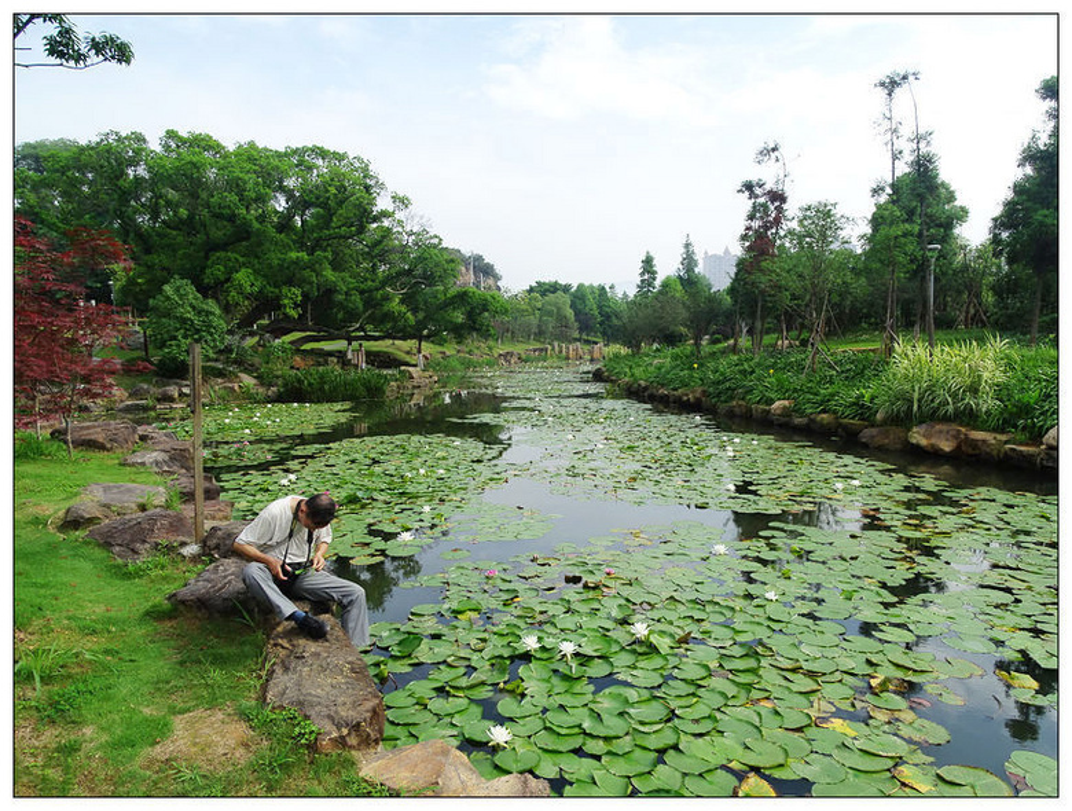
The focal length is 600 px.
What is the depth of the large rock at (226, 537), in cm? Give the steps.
Edges: (203, 555), (247, 523)
Physical span ≈ 42.1 cm
Span in the image = √((247 - 203)² + (555 - 523)²) = 54 px
Depth = focal length × physical span / span in the image = 600 × 42.1 / 54 = 467.8 cm
